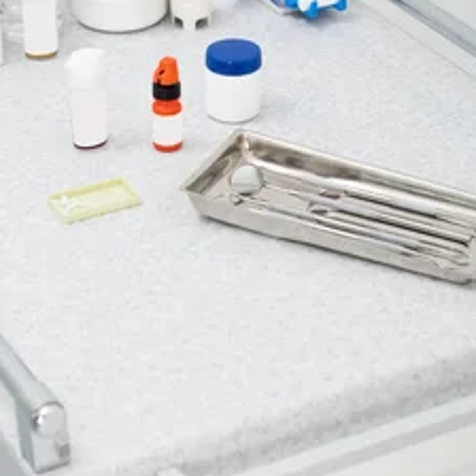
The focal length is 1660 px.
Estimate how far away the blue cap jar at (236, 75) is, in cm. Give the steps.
Edge pixels: (233, 37), (233, 124)
Real size ≈ 7.6 cm
Size in the image = 124 - 37 = 87 px
Depth = focal length * real size / size in the image = 1660 * 7.6 / 87 = 145.0 cm
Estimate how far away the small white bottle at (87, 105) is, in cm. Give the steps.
Edge pixels: (83, 48), (92, 150)
Real size ≈ 8.6 cm
Size in the image = sqrt((92 - 83)^2 + (150 - 48)^2) = 102 px
Depth = focal length * real size / size in the image = 1660 * 8.6 / 102 = 140.0 cm
